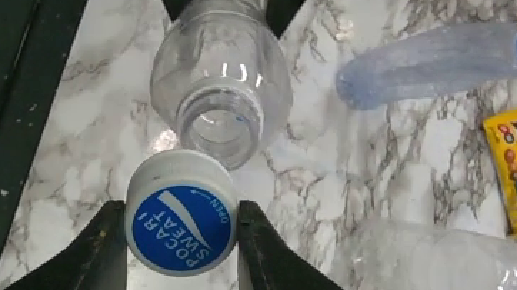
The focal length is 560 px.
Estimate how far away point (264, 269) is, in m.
0.096
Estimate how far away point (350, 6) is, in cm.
53.2
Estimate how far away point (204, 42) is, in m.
0.221
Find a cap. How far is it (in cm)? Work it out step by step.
Position in the image: (180, 203)
Edges: (182, 150), (182, 275)
Size in the image = 275 − 150 = 125 px
True size ≈ 3.1 cm
Distance = focal length × true size / size in the image = 560 × 3.1 / 125 = 13.9 cm
